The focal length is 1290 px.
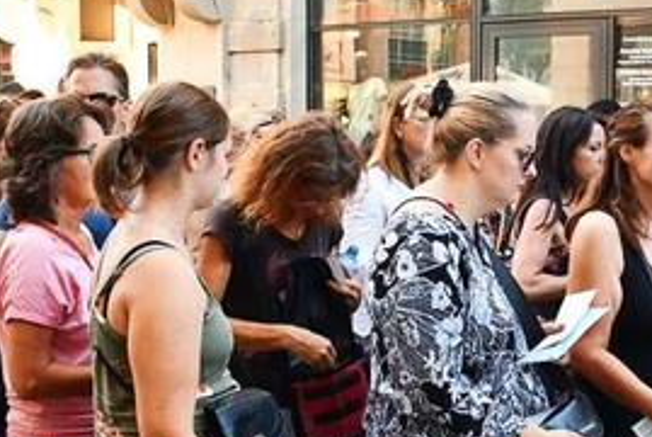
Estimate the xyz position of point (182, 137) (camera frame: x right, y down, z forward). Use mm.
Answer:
(-291, -166, 2736)

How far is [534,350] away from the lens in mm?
2962

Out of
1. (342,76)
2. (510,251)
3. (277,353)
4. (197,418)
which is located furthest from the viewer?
(342,76)

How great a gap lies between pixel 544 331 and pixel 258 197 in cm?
91

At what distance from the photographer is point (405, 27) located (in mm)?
12115

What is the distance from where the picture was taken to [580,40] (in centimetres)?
1094

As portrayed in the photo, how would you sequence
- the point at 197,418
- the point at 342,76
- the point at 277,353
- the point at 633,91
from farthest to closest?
the point at 342,76, the point at 633,91, the point at 277,353, the point at 197,418

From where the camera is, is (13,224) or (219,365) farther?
(13,224)

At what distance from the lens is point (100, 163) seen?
2.86 metres

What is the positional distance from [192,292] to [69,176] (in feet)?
3.35

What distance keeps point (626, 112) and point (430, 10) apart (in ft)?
28.0

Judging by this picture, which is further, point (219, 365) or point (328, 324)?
point (328, 324)

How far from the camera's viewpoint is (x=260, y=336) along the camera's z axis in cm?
369

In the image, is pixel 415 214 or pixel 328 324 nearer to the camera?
pixel 415 214

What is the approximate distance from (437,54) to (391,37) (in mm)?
529

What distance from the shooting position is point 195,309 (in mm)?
2572

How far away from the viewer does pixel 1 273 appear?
3.40 meters

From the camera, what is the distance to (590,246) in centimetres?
334

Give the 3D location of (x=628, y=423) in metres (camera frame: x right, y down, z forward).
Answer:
(0.80, 0.54, 3.34)

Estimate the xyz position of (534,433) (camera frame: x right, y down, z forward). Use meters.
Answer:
(0.47, 0.48, 2.85)

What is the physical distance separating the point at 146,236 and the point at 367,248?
2.20m

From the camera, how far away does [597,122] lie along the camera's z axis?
16.1 feet

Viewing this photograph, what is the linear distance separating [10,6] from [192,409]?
13.2 m
